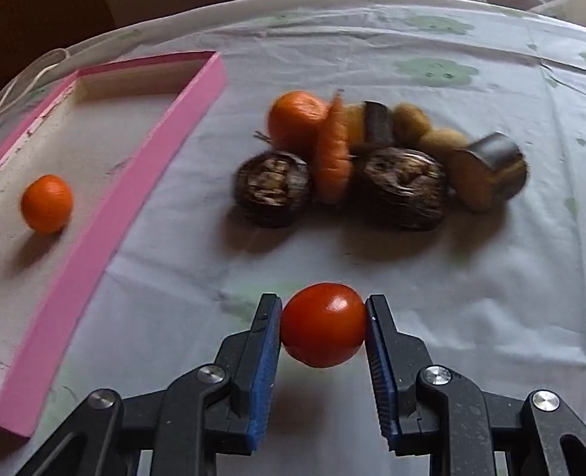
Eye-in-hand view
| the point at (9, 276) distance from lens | 19.5 cm |
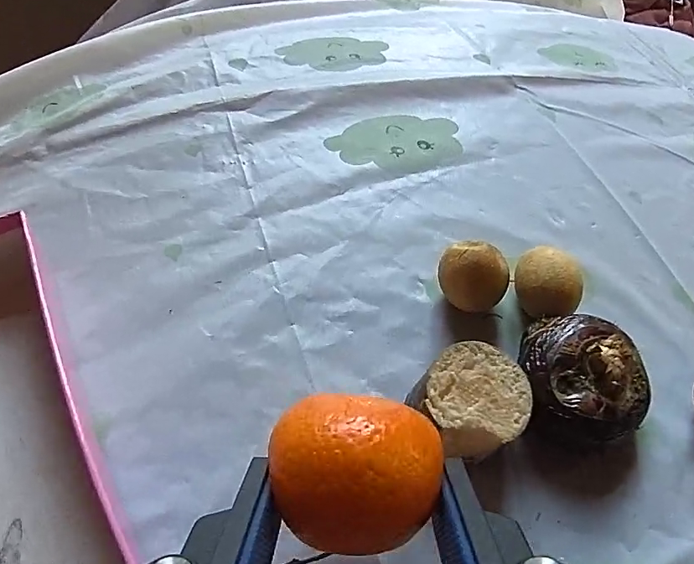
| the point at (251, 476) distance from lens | 10.4 cm |
